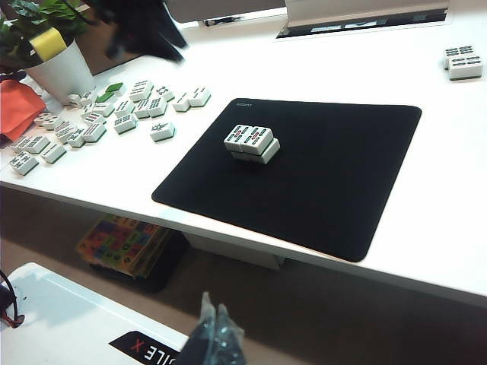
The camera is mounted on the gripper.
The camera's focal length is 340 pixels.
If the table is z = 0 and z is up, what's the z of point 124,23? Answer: ~261mm
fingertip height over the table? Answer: ~278mm
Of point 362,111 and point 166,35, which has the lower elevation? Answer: Point 362,111
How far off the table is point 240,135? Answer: ~48mm
